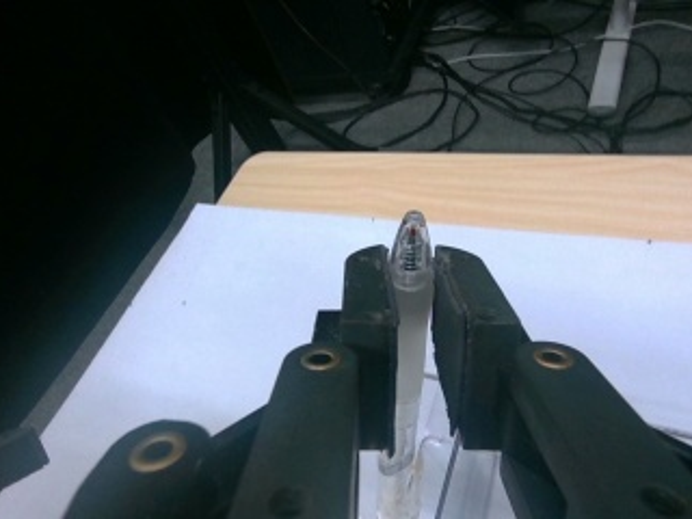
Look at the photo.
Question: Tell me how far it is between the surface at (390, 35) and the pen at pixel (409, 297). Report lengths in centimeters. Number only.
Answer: 160.6

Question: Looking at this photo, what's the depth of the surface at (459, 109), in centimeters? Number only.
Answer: 140.3

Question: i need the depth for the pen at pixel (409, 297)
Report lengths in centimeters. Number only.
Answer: 9.2

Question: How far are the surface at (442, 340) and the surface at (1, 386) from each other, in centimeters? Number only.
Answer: 125.1

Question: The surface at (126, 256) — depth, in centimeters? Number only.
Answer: 127.0

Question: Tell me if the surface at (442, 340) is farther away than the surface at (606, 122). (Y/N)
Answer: N.

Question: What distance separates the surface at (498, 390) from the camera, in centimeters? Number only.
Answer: 7.6

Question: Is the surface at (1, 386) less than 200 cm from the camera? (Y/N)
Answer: Y.

